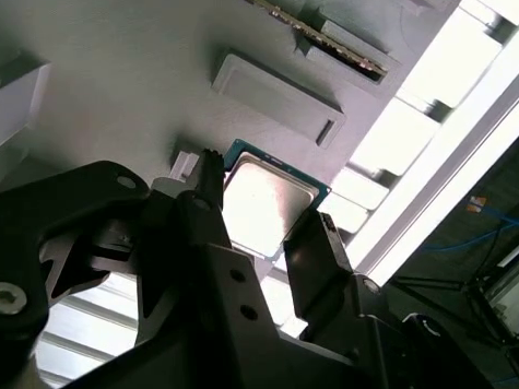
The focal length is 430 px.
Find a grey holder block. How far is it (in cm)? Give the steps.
Position in the image: (243, 81)
Edge pixels: (220, 69), (337, 131)
Apparent size = √((337 − 220)² + (131 − 69)²) = 132 px
True size ≈ 5.8 cm
Distance from the camera = focal length × true size ÷ apparent size = 430 × 5.8 ÷ 132 = 18.9 cm
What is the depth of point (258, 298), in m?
0.086
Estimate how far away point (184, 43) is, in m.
0.183
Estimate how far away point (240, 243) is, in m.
0.160
